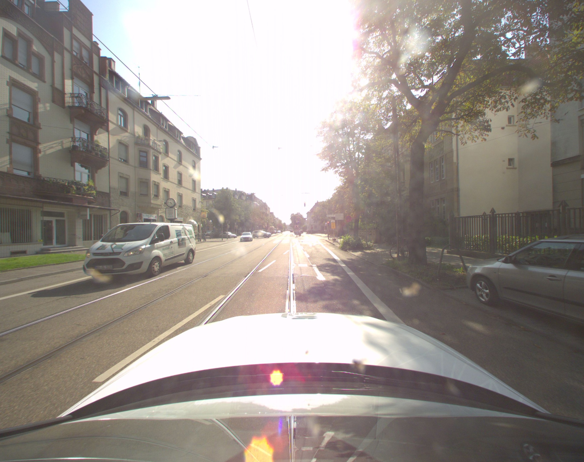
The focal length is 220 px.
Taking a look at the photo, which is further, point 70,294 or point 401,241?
point 401,241

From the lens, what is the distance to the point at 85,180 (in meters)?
17.8

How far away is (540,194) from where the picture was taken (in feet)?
59.5

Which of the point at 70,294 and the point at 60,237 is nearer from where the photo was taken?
the point at 70,294

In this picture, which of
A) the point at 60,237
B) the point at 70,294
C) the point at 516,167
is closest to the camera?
the point at 70,294

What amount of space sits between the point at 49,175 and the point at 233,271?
17.7 m

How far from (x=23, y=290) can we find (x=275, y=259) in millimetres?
8549

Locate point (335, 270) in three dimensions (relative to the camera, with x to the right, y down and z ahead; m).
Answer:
(1.52, 1.55, 8.44)

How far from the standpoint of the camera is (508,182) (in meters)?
19.8

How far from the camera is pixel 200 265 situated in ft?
33.4

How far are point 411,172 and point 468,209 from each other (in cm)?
1566

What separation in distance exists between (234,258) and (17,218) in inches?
761

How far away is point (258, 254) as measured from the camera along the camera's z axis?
47.7ft

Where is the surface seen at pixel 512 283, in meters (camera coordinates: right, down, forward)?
(3.98, 0.97, 4.02)

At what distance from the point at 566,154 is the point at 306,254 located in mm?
15090

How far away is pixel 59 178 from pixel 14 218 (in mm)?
5729

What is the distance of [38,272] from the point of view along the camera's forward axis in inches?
354

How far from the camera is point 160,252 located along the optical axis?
805 centimetres

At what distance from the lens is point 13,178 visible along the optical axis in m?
13.5

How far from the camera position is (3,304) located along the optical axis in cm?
500

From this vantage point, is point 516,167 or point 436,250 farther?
point 516,167

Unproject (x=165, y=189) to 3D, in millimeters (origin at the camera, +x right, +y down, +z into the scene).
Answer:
(-17967, -5471, 30169)

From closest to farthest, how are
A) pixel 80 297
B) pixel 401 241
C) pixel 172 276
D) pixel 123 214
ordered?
1. pixel 80 297
2. pixel 172 276
3. pixel 401 241
4. pixel 123 214
